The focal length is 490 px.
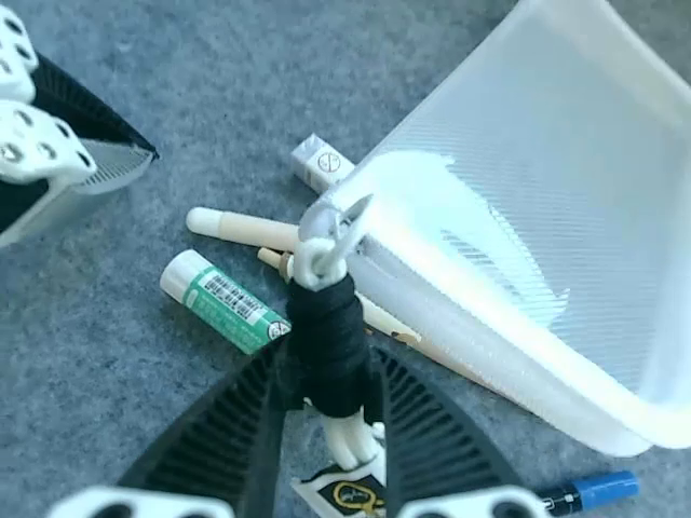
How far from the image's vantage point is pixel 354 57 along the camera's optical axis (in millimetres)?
260

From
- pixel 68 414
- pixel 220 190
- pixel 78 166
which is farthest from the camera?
pixel 220 190

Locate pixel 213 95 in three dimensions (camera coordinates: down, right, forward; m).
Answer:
(-0.082, -0.072, 0.243)

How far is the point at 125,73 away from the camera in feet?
0.797

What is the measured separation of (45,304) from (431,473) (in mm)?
182

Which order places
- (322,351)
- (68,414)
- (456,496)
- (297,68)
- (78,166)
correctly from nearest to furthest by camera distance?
(456,496) → (322,351) → (78,166) → (68,414) → (297,68)

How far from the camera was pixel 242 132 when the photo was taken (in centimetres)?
23.6

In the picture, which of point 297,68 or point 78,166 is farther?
point 297,68

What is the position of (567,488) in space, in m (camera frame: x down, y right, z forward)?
(0.086, 0.078, 0.183)

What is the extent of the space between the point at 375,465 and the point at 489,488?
4.1cm

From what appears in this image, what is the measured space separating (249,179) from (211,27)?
3.73 inches

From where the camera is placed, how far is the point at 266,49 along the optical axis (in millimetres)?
256

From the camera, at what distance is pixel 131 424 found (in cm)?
18.4

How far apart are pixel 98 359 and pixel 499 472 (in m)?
0.168

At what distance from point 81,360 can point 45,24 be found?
179 millimetres

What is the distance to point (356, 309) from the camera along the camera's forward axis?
10.6cm

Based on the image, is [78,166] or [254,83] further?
[254,83]

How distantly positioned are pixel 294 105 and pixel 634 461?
219 millimetres

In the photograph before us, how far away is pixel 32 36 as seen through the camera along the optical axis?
0.809 ft

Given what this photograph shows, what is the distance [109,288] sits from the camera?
0.665 ft

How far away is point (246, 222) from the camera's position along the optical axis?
0.210 meters

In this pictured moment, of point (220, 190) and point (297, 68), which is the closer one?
point (220, 190)

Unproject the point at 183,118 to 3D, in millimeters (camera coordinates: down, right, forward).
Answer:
(-68, -85, 236)
